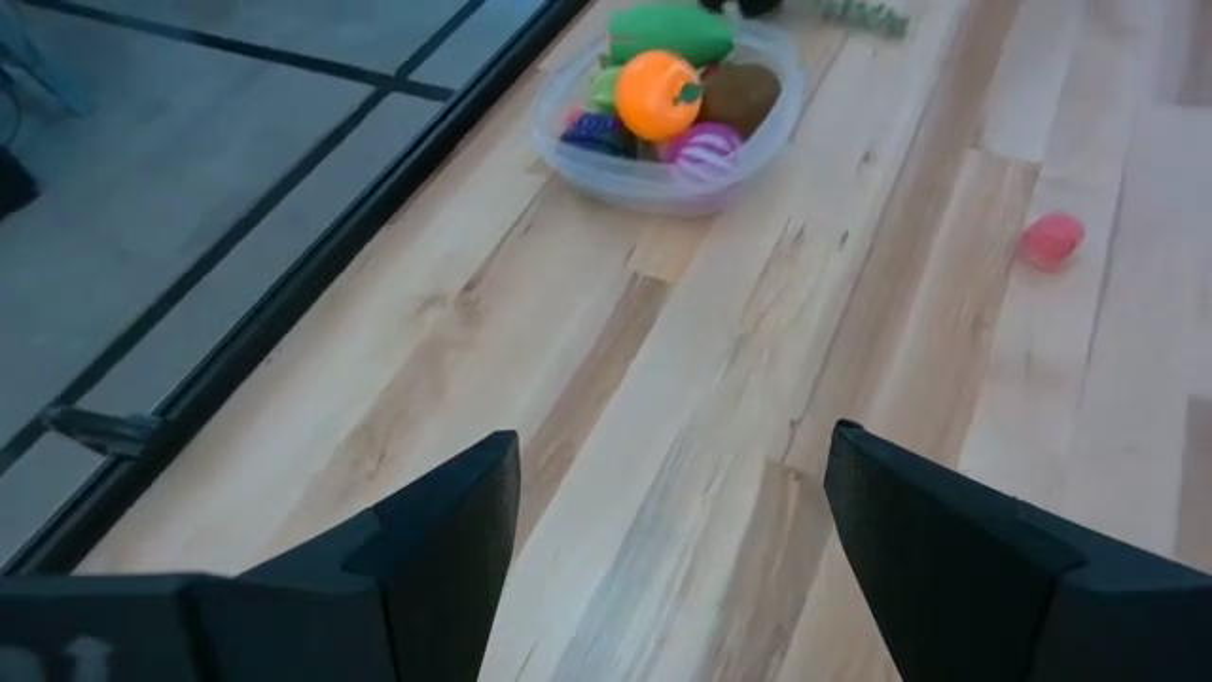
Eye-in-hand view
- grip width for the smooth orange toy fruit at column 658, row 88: 5.3cm.
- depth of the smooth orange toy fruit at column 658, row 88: 37.5cm.
